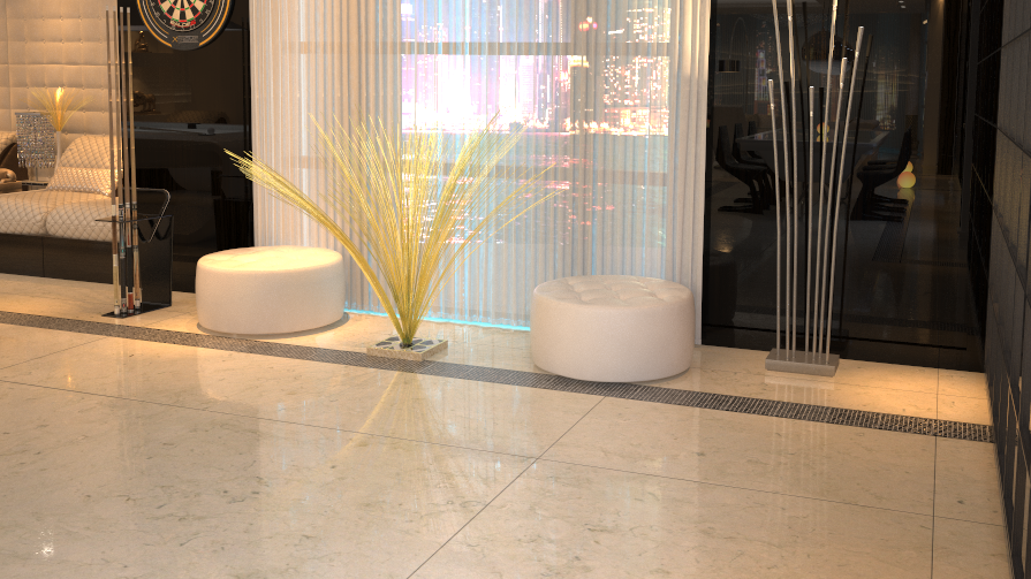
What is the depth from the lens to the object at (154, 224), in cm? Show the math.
Opposite edges: (120, 204), (150, 242)
Real size across the line of sight ~ 25.7 cm
Size in pixels = sqrt((150 - 120)**2 + (242 - 204)**2) = 48 px
Focal length ~ 1020 px
Depth = focal length * real size / size in pixels = 1020 * 25.7 / 48 = 546.1 cm
